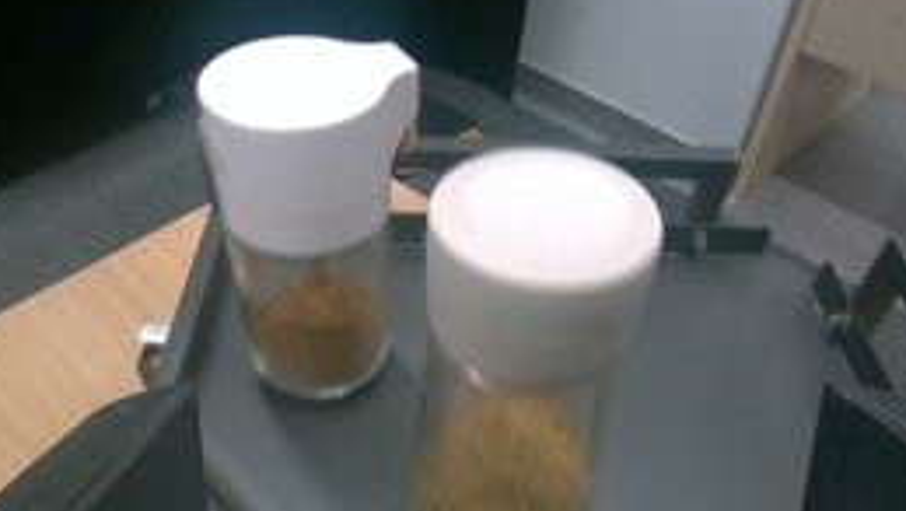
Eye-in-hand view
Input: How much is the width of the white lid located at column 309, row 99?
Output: roughly 7.0 centimetres
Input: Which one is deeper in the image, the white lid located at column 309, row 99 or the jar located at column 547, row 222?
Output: the white lid
